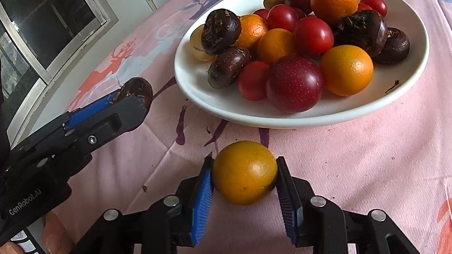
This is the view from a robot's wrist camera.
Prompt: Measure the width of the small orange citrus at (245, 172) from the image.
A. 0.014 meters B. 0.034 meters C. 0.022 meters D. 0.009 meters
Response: B. 0.034 meters

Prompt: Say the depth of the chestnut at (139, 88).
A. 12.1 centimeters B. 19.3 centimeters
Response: A. 12.1 centimeters

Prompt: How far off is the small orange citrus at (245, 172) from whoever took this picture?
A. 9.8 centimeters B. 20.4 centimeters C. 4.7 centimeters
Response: A. 9.8 centimeters

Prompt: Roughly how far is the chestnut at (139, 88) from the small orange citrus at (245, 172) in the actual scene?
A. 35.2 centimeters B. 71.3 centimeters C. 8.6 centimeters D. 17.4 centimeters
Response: C. 8.6 centimeters

